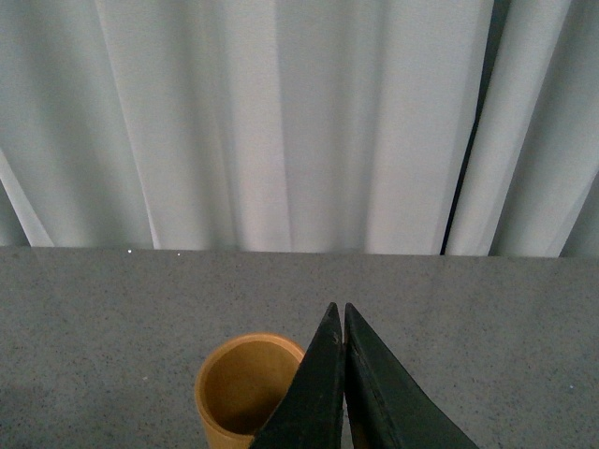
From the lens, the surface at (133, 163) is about 509 mm away.
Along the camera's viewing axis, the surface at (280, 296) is 494 mm out.
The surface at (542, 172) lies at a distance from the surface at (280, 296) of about 402 mm.
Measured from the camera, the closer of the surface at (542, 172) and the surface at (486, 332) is the surface at (486, 332).
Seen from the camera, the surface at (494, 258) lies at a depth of 561 mm.
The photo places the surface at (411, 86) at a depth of 434 mm.
